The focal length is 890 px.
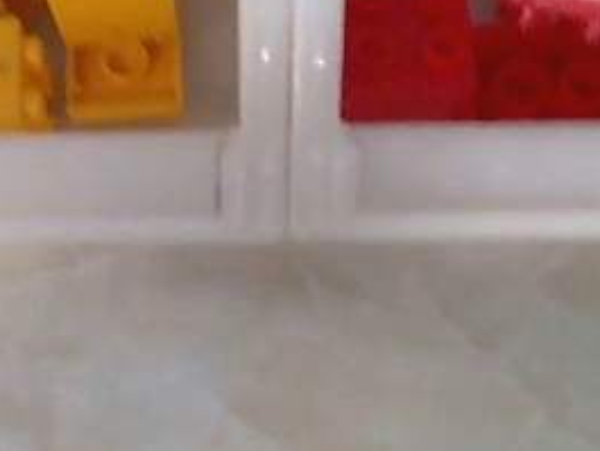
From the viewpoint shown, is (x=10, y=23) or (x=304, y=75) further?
(x=10, y=23)

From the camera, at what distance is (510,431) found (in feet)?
0.76

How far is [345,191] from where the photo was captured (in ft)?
0.68

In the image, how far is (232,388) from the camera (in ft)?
0.76

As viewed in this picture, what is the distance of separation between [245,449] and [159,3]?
11.6cm

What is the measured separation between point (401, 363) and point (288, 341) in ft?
0.10

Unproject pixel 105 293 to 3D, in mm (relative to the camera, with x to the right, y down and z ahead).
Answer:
(-53, 19, 238)

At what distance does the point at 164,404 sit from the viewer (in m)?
0.23

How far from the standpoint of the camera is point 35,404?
0.746 feet

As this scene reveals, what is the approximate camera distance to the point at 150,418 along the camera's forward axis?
0.749ft

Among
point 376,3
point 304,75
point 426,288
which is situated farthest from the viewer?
point 426,288

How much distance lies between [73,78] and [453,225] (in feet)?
0.35

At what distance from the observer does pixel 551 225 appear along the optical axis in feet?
0.72

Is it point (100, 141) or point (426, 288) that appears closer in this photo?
point (100, 141)

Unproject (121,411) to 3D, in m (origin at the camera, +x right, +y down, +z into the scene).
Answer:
(-0.046, 0.048, 0.228)

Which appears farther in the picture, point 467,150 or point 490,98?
point 490,98

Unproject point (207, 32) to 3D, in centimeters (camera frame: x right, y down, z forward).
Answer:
(-2.7, -5.6, 25.7)

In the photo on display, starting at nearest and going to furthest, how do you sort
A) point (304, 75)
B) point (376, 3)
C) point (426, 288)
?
point (304, 75), point (376, 3), point (426, 288)

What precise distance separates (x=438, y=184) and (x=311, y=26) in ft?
0.16

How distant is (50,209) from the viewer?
0.677 ft

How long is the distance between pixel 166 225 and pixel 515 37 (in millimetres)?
102

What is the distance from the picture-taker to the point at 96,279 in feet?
0.79

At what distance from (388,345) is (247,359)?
0.119 ft
